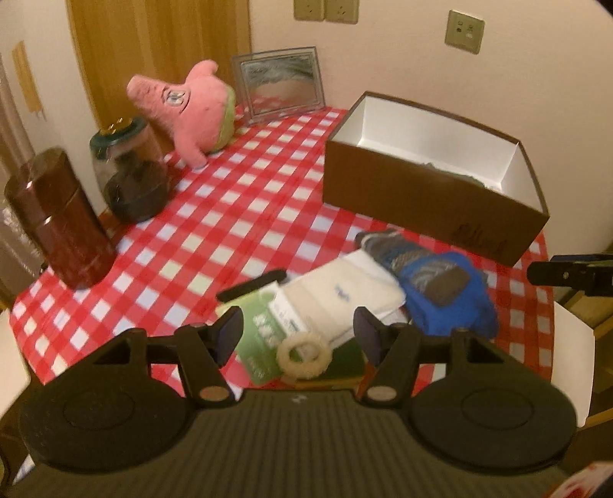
Ranking the dark red canister seen at <58, 218> and the pink star plush seen at <192, 111> by depth, the farther comes out as the pink star plush.
Along the camera's viewing axis, the white folded sock seen at <345, 295> is 0.295m out.
In the real scene, the white folded sock seen at <345, 295> and the blue cloth seen at <452, 307> are separated by 0.124m, point to point.
The distance between the lens and the green packet seen at <257, 337> is 0.262m.
From where the picture was taken, the blue cloth seen at <452, 307> is about 0.280m away.
